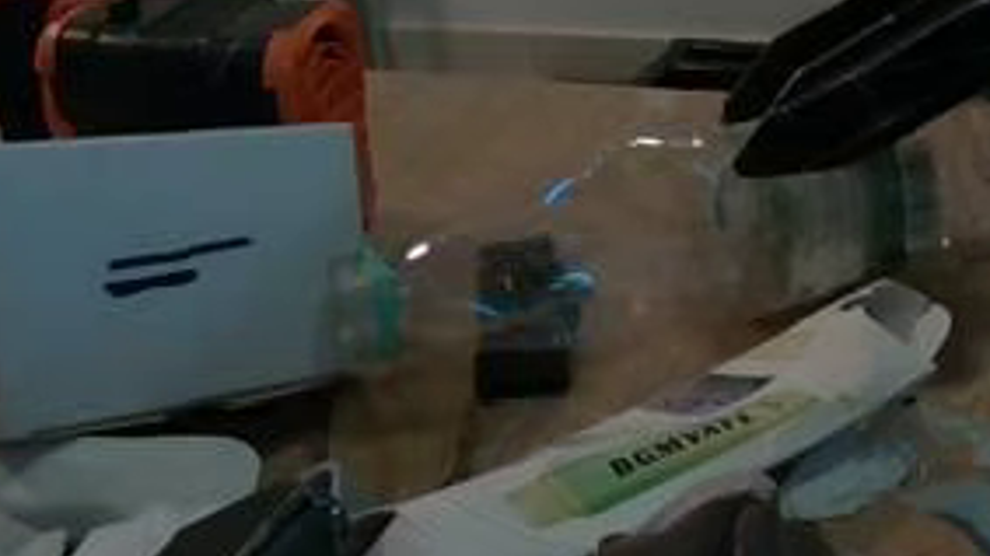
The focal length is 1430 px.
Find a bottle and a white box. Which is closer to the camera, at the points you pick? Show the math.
Bottle: pixel (655, 239), depth ~ 41.2 cm
White box: pixel (103, 278), depth ~ 33.8 cm
Compare the depths: 33.8 < 41.2
Closer to the camera: white box
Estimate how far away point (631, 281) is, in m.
0.413
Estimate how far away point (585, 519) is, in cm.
27.4
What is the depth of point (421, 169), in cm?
53.2
